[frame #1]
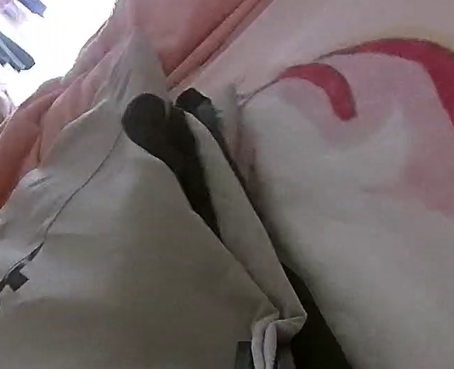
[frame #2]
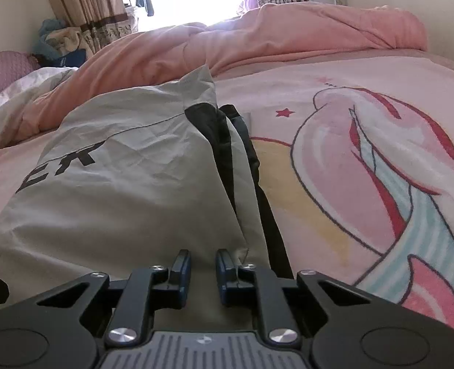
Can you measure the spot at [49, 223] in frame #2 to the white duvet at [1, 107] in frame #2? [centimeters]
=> Looks like 86.7 centimeters.
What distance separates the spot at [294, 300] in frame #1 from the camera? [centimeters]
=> 15.3 centimeters.
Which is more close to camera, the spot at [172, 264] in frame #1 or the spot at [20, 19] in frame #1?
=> That's the spot at [172, 264] in frame #1.
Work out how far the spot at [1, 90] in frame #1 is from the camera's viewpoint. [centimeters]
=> It's about 242.3 centimeters away.
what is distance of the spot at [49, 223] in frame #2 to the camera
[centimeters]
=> About 15.4 centimeters from the camera.
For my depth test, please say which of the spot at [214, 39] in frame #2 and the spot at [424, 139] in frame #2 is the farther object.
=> the spot at [214, 39] in frame #2
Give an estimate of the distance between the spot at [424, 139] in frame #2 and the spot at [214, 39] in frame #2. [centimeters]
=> That's roughly 65.8 centimeters.
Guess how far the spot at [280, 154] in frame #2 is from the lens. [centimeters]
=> That's 27.5 centimeters.
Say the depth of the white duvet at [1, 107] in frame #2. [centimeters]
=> I'd say 66.4 centimeters.
